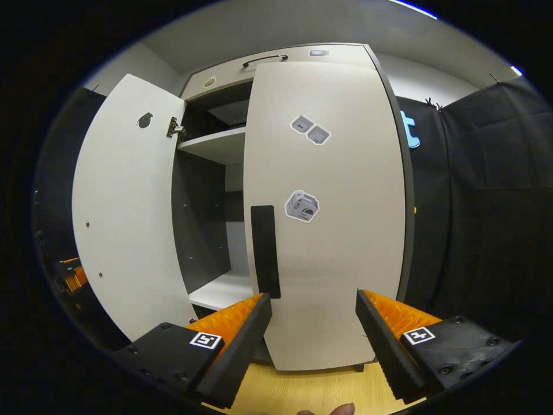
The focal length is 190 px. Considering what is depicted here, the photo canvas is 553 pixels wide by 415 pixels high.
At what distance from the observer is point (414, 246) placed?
0.747 meters

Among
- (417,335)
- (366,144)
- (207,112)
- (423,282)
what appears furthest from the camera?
(423,282)

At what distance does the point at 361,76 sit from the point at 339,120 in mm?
145

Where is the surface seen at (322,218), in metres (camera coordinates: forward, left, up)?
(0.246, -0.063, -0.017)

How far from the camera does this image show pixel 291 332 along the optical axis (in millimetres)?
268

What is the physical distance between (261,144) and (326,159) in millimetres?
97

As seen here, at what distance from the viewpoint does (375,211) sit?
0.767ft

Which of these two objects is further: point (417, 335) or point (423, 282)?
point (423, 282)

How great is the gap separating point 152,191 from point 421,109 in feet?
4.582

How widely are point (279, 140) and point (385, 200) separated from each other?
0.603ft

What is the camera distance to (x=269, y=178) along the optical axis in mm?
257

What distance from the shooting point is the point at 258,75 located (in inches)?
10.66

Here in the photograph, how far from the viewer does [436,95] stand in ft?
2.350

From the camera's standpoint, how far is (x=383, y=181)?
232mm

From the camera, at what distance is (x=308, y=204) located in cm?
24.8

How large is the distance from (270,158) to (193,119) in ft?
1.227

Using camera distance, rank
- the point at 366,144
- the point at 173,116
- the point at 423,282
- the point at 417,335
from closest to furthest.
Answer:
1. the point at 417,335
2. the point at 366,144
3. the point at 173,116
4. the point at 423,282

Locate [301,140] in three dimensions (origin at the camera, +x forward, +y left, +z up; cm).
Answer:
(24.9, -3.3, 10.9)

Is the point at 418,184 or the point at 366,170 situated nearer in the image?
the point at 366,170

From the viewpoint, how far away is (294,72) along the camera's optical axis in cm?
25.7

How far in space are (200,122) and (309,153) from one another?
1.399 ft

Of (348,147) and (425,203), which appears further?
(425,203)

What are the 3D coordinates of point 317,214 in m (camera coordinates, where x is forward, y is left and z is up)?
(0.247, -0.056, -0.011)
